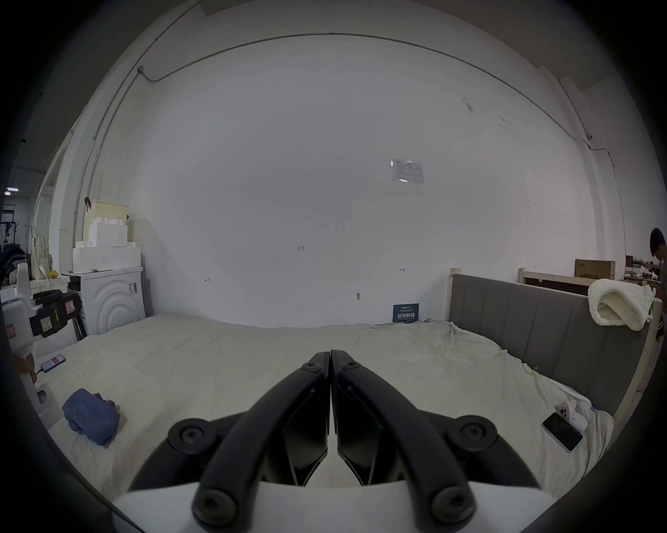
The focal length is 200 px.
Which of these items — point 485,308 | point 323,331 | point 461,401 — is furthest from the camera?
point 323,331

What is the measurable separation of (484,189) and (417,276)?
888 millimetres

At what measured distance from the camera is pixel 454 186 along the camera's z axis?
3.725 ft

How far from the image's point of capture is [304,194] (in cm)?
112.5

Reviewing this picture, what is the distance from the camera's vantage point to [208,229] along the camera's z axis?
1122mm

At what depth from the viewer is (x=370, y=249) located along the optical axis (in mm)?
1154

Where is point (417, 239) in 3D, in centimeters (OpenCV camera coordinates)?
(52.1, -17.1, 115.6)

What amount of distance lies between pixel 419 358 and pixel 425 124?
1.509m

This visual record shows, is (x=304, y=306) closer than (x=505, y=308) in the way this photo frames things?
No

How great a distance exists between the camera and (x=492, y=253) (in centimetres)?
117.1

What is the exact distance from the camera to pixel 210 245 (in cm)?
112.8

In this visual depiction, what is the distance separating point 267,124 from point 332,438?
162.9 cm

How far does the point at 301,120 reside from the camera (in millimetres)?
1089

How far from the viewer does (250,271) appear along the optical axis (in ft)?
3.750

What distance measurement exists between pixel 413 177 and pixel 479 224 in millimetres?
605

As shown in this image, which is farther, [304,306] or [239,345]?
[304,306]

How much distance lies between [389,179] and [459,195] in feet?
1.723

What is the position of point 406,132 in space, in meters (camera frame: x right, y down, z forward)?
(0.502, -0.932, 1.106)

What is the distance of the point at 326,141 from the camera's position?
1.104 meters

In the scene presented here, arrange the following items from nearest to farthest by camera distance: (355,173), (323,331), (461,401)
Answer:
(461,401) < (323,331) < (355,173)

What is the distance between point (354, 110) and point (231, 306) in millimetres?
1568

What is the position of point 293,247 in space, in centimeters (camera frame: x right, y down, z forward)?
(-23.6, -11.2, 114.2)

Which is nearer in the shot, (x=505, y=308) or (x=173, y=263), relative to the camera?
(x=505, y=308)
